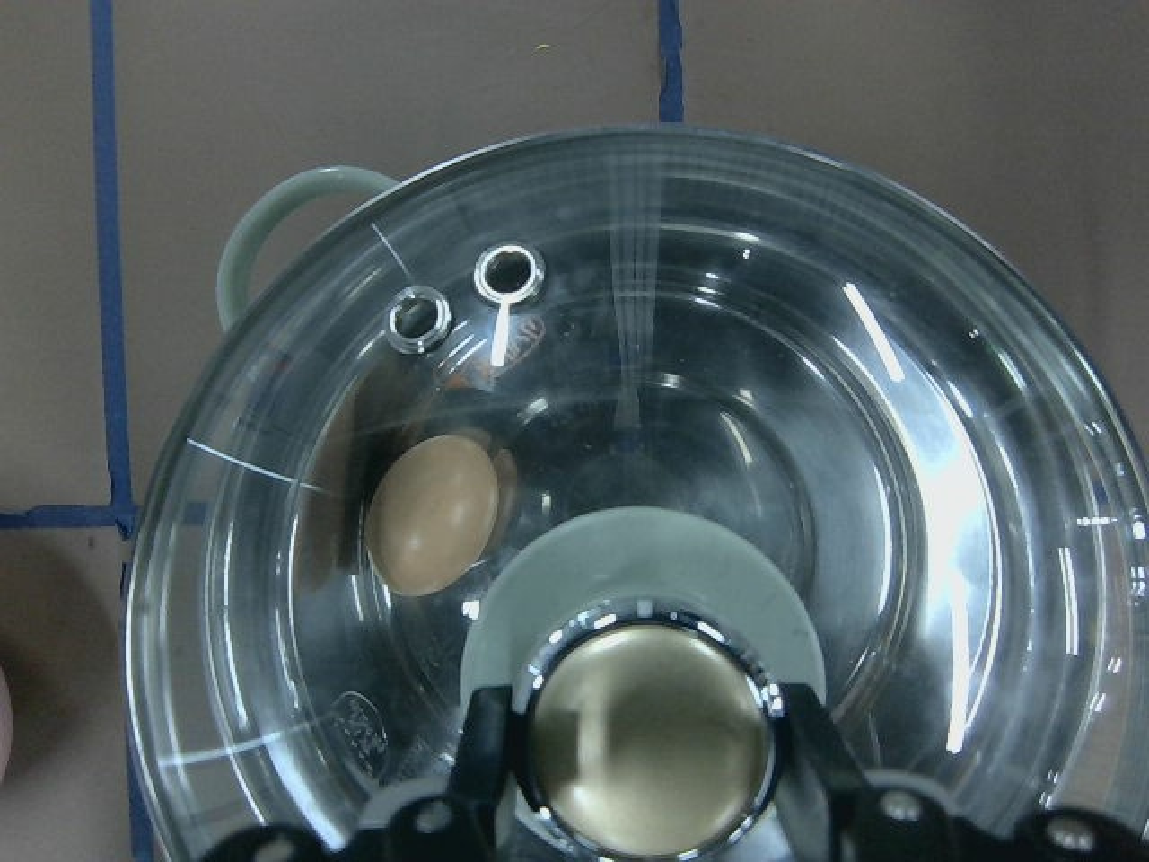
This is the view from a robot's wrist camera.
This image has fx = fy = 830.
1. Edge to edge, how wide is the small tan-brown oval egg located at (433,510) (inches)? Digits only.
2.0
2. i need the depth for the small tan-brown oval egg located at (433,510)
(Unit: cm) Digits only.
26.8
